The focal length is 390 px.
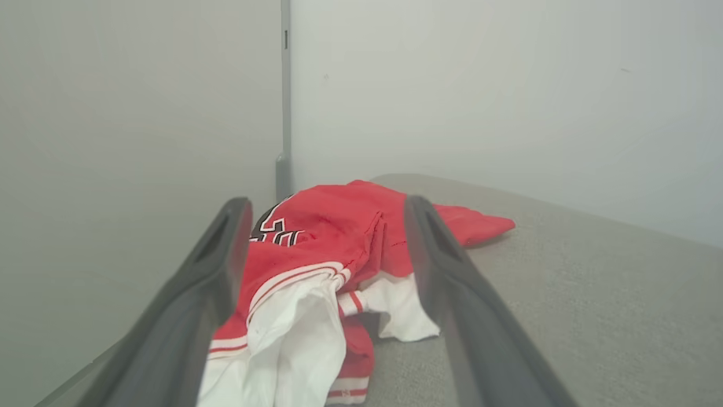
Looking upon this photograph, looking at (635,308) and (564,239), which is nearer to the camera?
(635,308)

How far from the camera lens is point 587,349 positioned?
0.293 m

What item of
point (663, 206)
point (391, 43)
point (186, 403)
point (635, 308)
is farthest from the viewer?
point (391, 43)

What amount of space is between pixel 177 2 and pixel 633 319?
0.675 meters

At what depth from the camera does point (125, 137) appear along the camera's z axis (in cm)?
53.0

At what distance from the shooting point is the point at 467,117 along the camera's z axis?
0.689 metres

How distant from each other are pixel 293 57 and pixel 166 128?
344 millimetres

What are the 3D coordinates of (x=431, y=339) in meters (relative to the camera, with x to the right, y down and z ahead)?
(0.052, 0.104, 0.301)

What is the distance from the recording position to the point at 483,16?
60.8 cm

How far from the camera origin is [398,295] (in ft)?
1.089

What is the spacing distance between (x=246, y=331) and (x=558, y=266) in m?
0.294

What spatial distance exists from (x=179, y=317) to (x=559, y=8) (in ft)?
2.169

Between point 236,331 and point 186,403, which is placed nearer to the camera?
point 186,403

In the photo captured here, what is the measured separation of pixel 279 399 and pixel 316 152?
0.714 m

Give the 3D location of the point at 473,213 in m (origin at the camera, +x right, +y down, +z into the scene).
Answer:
(0.122, 0.010, 0.428)

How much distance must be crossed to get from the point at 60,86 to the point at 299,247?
382mm

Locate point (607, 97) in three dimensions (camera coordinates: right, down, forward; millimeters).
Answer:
(366, -159, 573)

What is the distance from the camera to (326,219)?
34.6 centimetres

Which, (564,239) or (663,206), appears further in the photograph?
(663,206)

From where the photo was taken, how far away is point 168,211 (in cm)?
63.8

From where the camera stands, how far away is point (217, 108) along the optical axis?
2.197ft

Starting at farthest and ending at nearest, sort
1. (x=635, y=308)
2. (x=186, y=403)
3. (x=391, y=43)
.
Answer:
(x=391, y=43) > (x=635, y=308) > (x=186, y=403)

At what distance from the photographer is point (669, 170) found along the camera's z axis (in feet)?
1.881
